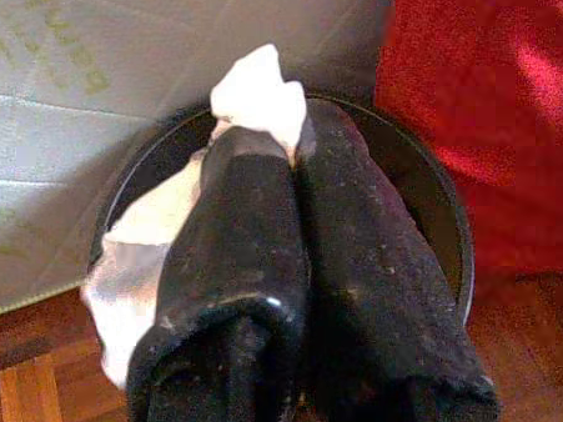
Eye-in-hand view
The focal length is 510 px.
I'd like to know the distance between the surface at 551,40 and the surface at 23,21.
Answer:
I'd say 30.9 cm.
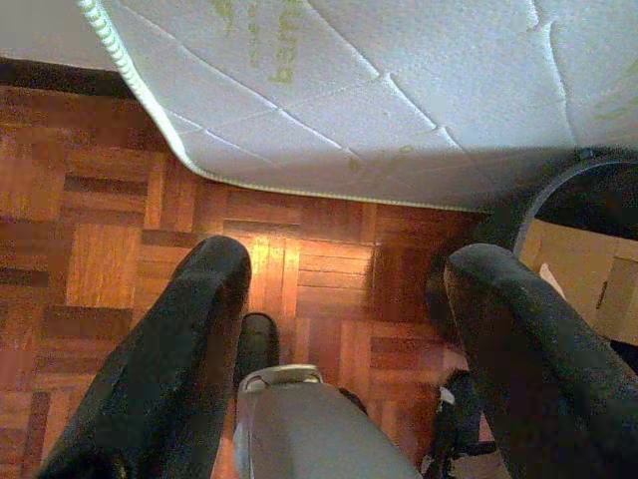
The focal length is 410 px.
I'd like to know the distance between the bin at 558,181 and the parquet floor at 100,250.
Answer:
I'd say 61.4 cm.
